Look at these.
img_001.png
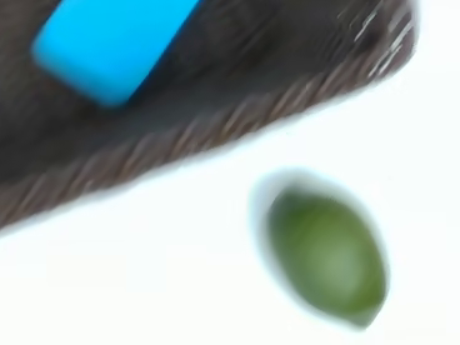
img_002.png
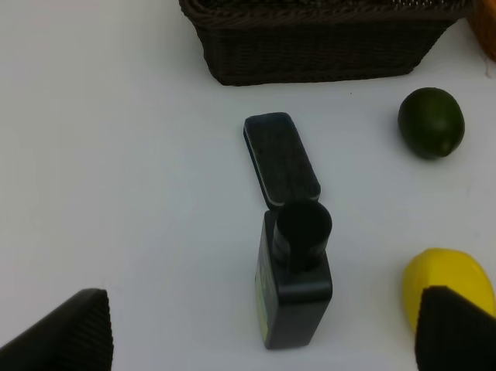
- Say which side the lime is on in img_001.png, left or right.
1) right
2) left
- 1
